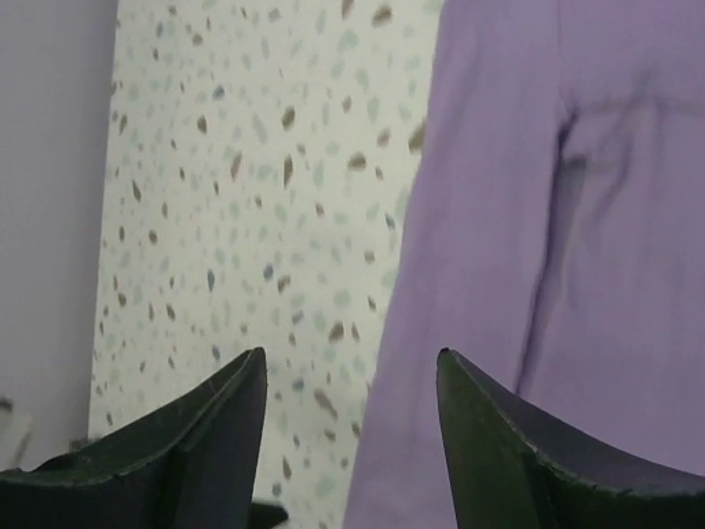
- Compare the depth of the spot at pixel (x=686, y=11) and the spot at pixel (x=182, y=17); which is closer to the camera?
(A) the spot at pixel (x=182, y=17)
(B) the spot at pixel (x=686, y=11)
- B
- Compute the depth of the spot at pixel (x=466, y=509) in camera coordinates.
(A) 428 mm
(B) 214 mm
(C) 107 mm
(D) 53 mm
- C
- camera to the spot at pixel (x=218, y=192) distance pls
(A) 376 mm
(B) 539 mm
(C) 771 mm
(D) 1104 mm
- B
